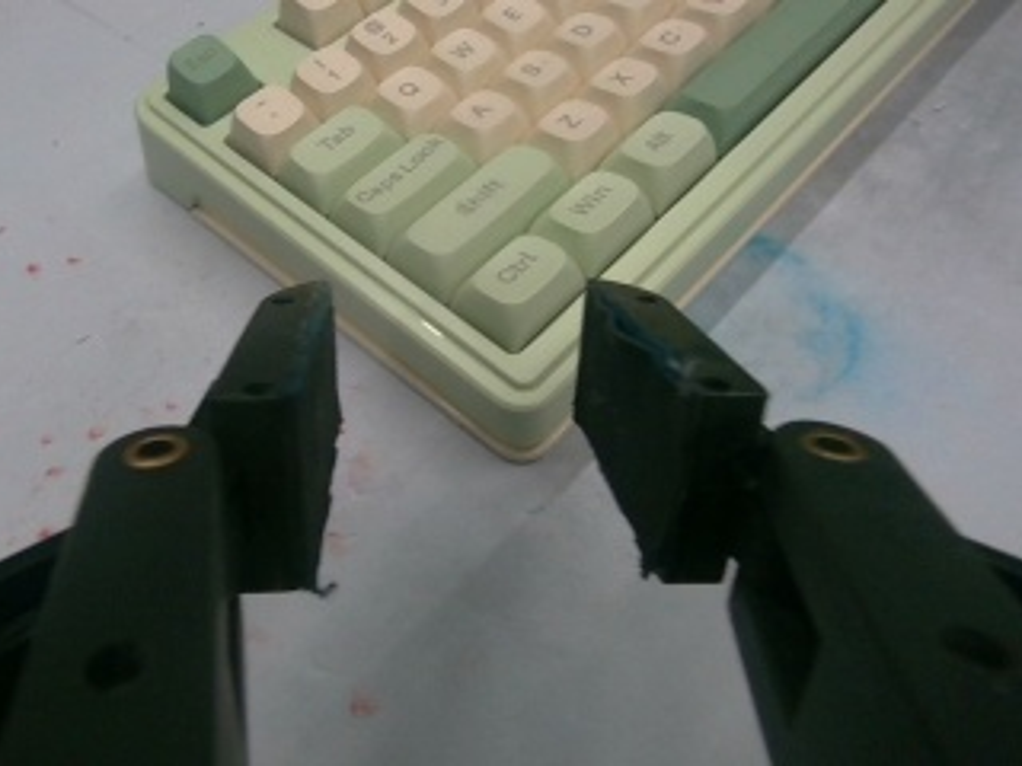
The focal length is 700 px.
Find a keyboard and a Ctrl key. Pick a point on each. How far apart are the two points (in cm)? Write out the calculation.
Keyboard: pixel (451, 154), depth ≈ 15.4 cm
Ctrl key: pixel (528, 282), depth ≈ 13.5 cm
Difference across the image ≈ 3.4 cm
Depth difference = 15.4 - 13.5 = 1.9 cm
Distance = √(difference across the image² + depth difference²) = √(3.4² + 1.9²) = 3.9 cm
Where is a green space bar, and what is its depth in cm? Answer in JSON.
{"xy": [748, 78], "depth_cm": 15.8}
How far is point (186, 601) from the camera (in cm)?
5.8
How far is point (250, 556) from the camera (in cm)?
8.6
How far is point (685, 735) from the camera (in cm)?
11.6
